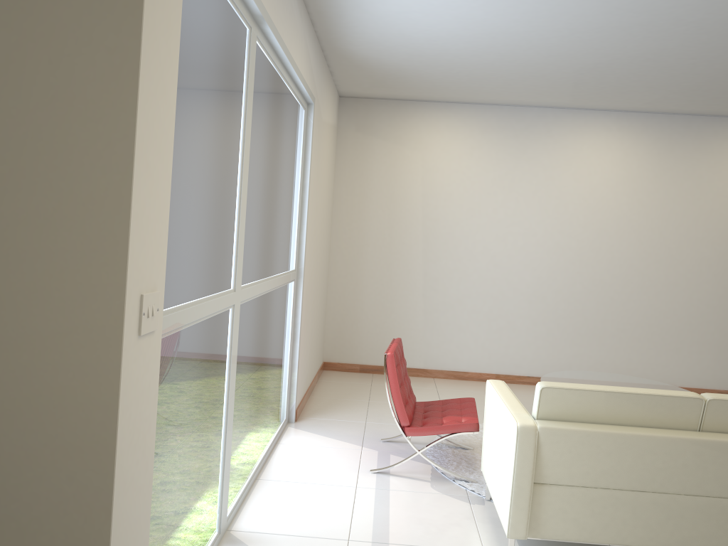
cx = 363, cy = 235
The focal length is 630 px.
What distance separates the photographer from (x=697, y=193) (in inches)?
281

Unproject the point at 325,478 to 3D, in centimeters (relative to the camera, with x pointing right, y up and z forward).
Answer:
(-25, -157, 407)

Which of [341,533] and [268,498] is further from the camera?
[268,498]

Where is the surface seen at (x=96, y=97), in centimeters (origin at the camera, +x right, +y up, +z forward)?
(-64, 33, 151)

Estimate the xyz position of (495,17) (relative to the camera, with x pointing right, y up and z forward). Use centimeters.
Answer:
(94, 156, 449)

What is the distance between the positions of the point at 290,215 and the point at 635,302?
4455mm

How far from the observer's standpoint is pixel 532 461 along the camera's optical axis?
2979mm

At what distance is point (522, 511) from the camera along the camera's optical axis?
302 cm

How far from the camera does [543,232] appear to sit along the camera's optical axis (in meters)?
7.22

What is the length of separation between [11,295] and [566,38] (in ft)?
14.5

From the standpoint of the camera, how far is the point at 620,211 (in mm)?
7177

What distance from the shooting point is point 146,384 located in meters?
1.67

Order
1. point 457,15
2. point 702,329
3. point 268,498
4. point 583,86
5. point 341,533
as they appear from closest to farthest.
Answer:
point 341,533
point 268,498
point 457,15
point 583,86
point 702,329

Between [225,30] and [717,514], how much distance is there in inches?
126

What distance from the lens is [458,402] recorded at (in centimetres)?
476

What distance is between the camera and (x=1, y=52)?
152 centimetres

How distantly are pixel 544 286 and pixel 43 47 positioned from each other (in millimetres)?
6449

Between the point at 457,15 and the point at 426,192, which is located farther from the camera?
the point at 426,192

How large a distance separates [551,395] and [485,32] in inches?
116

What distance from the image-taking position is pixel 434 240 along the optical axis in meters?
7.27

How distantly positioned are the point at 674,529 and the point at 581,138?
4974 millimetres

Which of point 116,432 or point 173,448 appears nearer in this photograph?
point 116,432

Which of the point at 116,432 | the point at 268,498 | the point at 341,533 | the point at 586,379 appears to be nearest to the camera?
the point at 116,432
